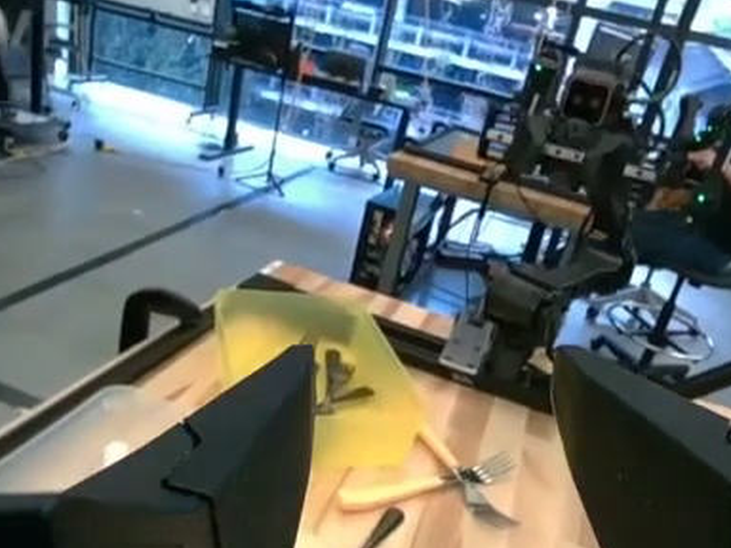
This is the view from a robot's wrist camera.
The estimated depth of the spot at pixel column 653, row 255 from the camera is 226 centimeters.
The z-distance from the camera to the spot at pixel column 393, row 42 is 438 centimeters.
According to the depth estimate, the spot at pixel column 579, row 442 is 9 centimeters from the camera.
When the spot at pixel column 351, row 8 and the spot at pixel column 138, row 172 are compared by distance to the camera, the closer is the spot at pixel column 138, row 172.
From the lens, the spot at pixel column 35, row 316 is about 219 centimeters away.
